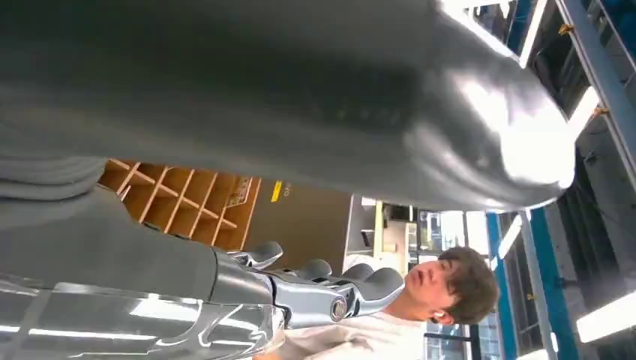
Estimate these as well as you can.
What is the direct line distance between the point at (290, 217) and the point at (215, 197)? Give it in m.
Answer:
About 0.139 metres, straight-line.
How far would I have to move to get from the point at (580, 244) to the point at (242, 241) in a straight line? Give it in m.
Answer:
Roughly 4.175 metres.
Which is the closer of the two, the point at (242, 241) or the point at (580, 244)?
Answer:
That's the point at (242, 241).
Compute the norm of the vector from the point at (307, 205) to the point at (384, 254). Give it in m.
Answer:
Looks like 2.873 metres.
I need to know which is nearer the camera, the point at (384, 254) or the point at (215, 197).
Answer:
The closer one is the point at (215, 197).
camera-to-point at (290, 217) minus camera-to-point at (181, 188)? Give it in m.
Answer:
It's 0.152 metres farther away.
Range to the point at (307, 205)? Give it in m.
Answer:
0.478 metres, roughly.
